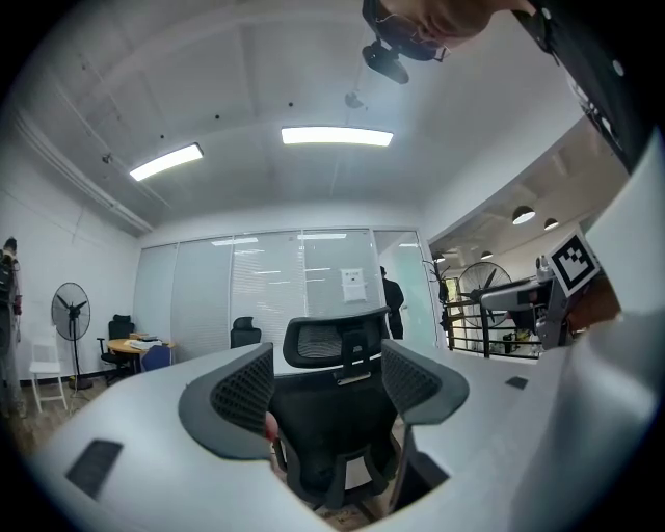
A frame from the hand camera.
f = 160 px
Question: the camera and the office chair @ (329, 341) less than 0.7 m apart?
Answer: yes

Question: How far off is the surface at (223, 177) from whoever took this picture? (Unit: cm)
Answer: Estimated at 215.1 cm.

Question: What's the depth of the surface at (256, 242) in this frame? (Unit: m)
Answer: It's roughly 2.094 m from the lens.

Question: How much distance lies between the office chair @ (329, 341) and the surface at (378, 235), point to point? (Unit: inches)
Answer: Roughly 88.8 in.

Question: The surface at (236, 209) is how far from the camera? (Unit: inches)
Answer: Roughly 85.4 in.

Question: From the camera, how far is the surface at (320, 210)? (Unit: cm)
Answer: Looks like 232.2 cm.

